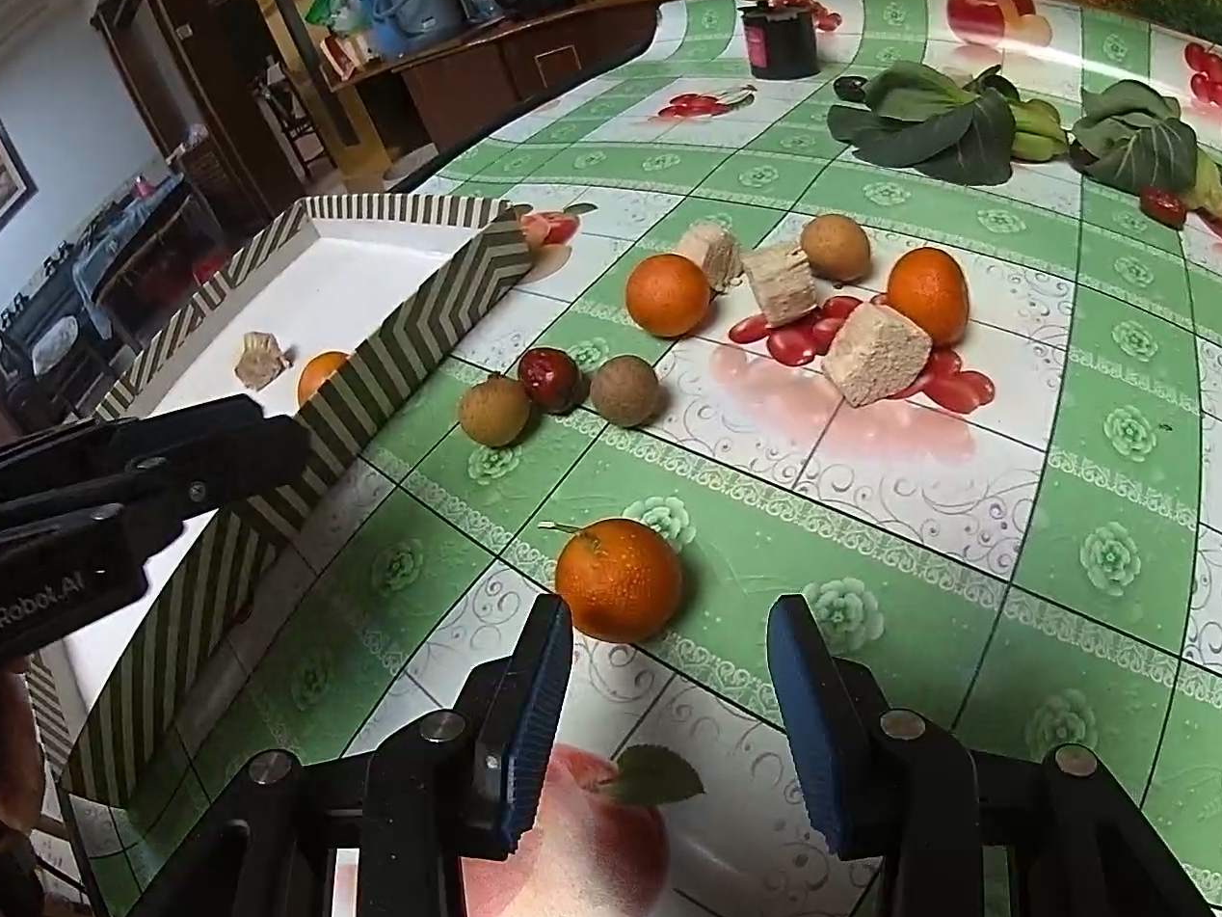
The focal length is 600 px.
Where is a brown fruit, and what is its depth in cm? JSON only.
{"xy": [491, 410], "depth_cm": 19.2}
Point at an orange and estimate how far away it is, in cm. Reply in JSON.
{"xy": [925, 288], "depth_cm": 16.7}
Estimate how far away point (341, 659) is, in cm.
16.3
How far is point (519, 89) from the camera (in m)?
1.241
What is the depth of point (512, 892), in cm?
11.3
